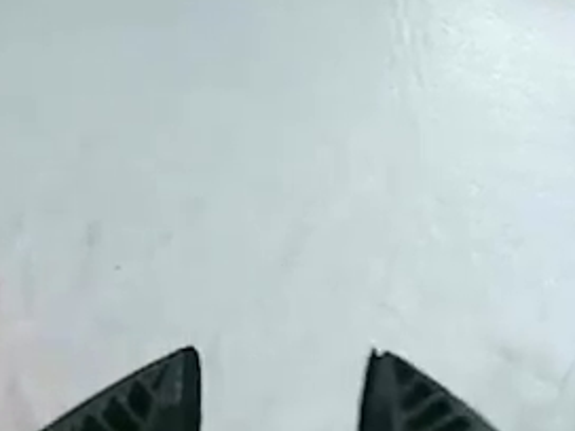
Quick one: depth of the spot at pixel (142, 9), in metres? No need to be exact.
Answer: approx. 0.37 m
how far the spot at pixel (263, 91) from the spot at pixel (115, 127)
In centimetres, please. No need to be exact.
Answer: approx. 6 cm
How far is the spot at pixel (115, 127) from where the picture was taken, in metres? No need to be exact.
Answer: approx. 0.31 m
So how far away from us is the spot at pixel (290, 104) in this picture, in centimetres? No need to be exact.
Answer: approx. 35 cm
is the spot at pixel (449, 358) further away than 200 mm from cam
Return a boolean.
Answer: true
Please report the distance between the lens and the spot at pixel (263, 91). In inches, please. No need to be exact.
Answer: approx. 14 in
